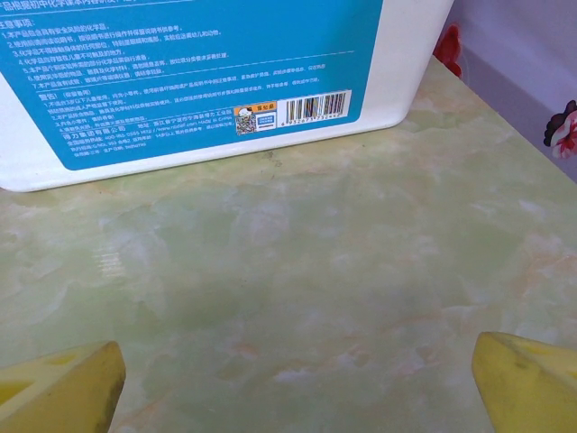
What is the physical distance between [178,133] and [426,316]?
16.4 centimetres

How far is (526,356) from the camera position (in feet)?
0.243

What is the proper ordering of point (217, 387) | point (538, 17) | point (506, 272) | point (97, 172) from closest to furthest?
point (217, 387), point (506, 272), point (97, 172), point (538, 17)

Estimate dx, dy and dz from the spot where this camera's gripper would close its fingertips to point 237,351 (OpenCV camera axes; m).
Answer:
(-0.025, 0.022, 0.060)

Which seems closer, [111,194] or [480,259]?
[480,259]

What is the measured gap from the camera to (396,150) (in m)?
0.245

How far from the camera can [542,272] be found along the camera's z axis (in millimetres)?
181

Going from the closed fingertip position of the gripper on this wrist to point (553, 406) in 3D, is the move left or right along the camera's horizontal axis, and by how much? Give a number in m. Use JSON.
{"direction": "right", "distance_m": 0.048}

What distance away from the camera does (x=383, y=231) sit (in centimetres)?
19.8

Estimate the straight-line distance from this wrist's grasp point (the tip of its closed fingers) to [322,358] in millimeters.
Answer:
65

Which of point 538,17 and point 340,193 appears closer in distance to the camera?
point 340,193

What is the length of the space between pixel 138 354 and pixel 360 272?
0.110 meters

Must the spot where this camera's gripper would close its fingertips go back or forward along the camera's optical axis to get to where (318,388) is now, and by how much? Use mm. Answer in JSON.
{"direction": "forward", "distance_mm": 51}

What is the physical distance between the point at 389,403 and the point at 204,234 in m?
0.123

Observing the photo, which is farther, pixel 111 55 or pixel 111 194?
pixel 111 194

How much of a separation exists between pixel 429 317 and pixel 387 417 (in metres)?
0.050

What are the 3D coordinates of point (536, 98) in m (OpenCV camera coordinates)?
(0.222, -0.107, 0.314)

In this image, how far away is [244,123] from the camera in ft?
0.689

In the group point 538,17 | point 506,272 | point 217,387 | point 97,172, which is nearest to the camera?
point 217,387

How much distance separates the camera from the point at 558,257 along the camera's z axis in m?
0.188

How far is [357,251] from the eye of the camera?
18.9 centimetres

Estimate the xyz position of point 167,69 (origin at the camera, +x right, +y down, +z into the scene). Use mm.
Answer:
(-61, -73, 172)

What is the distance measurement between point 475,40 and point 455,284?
1.021 feet

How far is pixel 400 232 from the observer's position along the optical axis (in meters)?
0.197

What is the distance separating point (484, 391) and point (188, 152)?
0.189 metres

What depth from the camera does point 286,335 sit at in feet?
0.519

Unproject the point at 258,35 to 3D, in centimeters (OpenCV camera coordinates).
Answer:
(-1.6, -9.0, 17.2)
